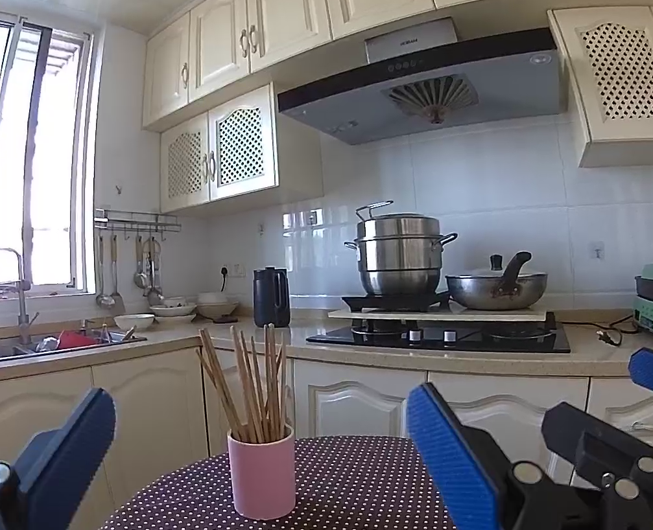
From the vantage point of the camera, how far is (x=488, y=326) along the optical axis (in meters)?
1.101

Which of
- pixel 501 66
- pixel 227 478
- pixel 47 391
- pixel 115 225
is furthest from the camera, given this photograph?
pixel 115 225

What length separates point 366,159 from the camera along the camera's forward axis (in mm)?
1645

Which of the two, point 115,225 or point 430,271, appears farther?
point 115,225

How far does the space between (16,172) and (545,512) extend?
1916 millimetres

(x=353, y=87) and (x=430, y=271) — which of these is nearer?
(x=353, y=87)

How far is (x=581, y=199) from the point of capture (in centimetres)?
119.4

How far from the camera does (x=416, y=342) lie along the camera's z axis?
1.059 meters

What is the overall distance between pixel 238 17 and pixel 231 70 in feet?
0.878

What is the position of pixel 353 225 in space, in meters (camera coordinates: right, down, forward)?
(0.118, -0.169, 1.697)

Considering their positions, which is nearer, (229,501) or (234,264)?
(229,501)

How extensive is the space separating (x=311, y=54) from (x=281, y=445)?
128.5 cm

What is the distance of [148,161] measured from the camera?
1.827m

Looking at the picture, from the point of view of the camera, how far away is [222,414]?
1317mm

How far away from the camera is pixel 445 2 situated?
0.990 m

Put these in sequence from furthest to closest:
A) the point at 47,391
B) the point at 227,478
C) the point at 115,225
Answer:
1. the point at 115,225
2. the point at 47,391
3. the point at 227,478

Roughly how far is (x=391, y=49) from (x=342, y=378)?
1026 millimetres

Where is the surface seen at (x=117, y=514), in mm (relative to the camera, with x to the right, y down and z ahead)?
(-253, 319, 383)

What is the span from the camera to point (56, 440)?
0.079 meters

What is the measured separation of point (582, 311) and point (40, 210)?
220.0cm

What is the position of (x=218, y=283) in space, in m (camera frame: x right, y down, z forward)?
(-0.589, 0.100, 2.126)

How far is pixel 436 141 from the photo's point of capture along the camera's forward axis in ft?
4.851

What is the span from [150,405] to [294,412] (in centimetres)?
47.0
